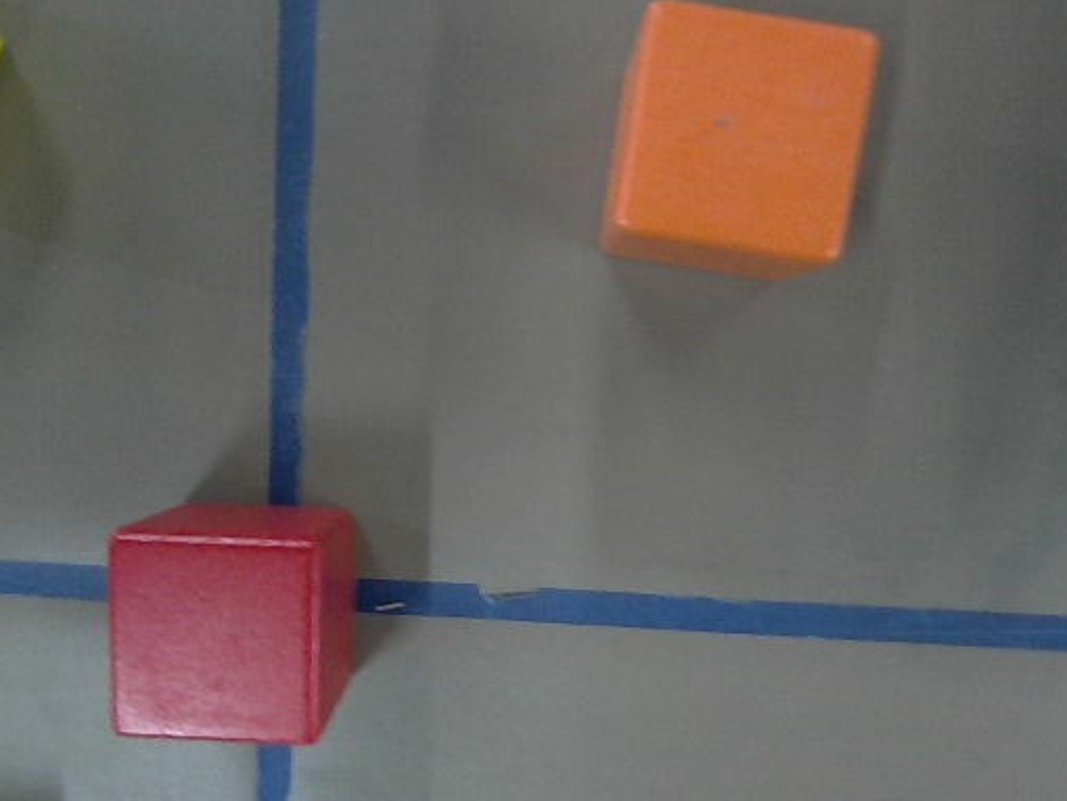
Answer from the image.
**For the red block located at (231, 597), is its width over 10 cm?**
No

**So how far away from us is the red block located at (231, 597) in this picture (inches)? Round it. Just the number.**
9

